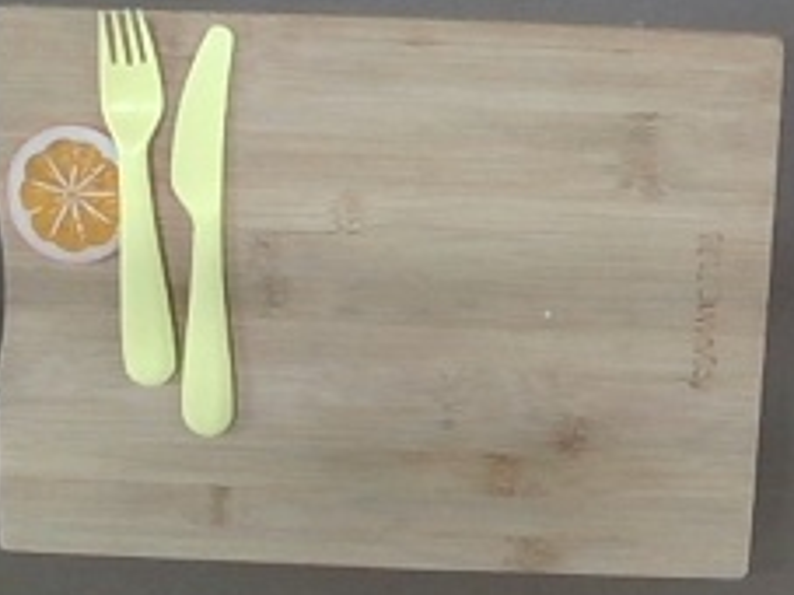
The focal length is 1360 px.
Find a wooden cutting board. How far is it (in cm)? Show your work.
Location: (501, 225)
Edges: (5, 277), (764, 309)
Size in pixels = √((764 - 5)² + (309 - 277)²) = 760 px
True size ≈ 32.1 cm
Depth = focal length × true size / size in pixels = 1360 × 32.1 / 760 = 57.4 cm
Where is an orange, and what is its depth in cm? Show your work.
Location: (64, 169)
Edges: (62, 127), (62, 260)
Size in pixels = 260 - 127 = 133 px
True size ≈ 5.6 cm
Depth = focal length × true size / size in pixels = 1360 × 5.6 / 133 = 57.3 cm
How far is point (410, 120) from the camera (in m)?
0.57
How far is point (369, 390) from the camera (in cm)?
58.1
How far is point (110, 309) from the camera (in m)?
0.57
